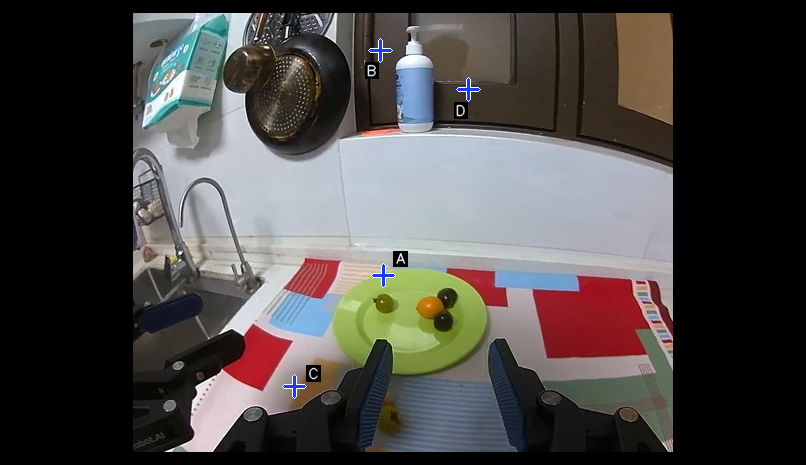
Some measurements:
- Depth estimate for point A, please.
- 45.9 cm
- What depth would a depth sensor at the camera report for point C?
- 28.1 cm
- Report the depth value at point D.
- 42.1 cm
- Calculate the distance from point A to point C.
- 23.7 cm
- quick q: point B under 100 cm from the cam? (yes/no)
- yes
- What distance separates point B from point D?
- 17.7 cm
